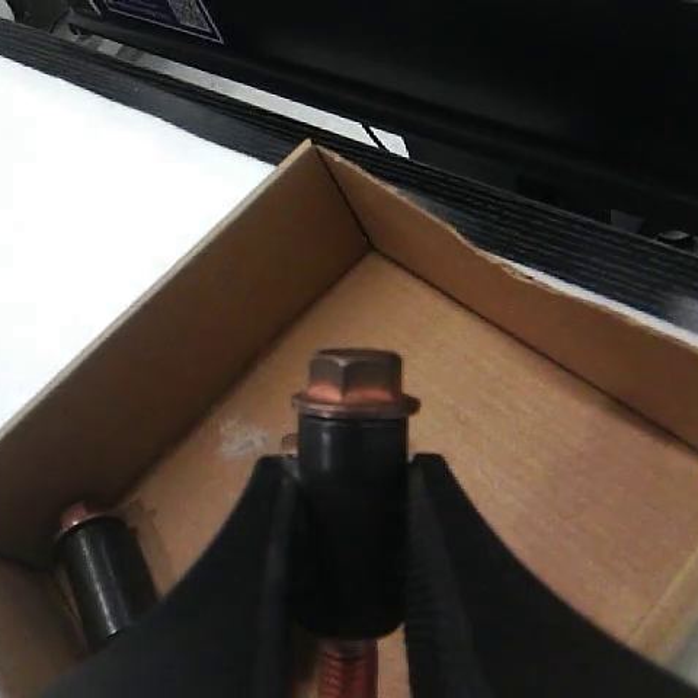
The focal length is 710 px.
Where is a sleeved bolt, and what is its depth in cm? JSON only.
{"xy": [354, 435], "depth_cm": 10.8}
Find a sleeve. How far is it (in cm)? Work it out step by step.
Location: (351, 569)
Edge pixels: (356, 349), (356, 640)
Span in the image = 640 - 349 = 291 px
Actual span ~ 4.4 cm
Depth = focal length * actual span / span in the image = 710 * 4.4 / 291 = 10.7 cm
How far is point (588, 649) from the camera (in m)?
0.071
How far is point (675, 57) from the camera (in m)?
0.230
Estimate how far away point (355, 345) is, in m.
0.225
